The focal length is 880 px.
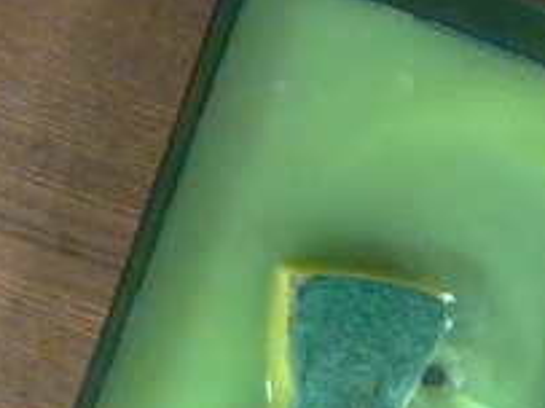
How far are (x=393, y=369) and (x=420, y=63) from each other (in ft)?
0.358

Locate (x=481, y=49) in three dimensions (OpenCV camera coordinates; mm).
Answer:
(77, -57, 319)

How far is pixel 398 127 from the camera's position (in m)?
0.314

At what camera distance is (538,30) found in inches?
11.81

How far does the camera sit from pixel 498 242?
0.317 m

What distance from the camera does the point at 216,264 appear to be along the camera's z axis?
0.303 meters

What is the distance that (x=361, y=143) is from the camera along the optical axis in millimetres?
312

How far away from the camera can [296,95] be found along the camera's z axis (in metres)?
0.310

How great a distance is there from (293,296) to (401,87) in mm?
87

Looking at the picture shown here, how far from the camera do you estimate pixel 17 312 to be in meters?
0.298

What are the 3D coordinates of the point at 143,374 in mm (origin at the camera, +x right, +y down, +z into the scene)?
(-44, 57, 298)

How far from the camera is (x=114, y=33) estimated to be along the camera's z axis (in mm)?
306

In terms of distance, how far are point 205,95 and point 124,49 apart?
0.111 ft

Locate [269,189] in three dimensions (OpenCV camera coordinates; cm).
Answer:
(-0.1, -0.6, 30.7)

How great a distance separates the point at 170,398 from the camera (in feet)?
0.982

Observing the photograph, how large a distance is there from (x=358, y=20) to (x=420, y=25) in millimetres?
23
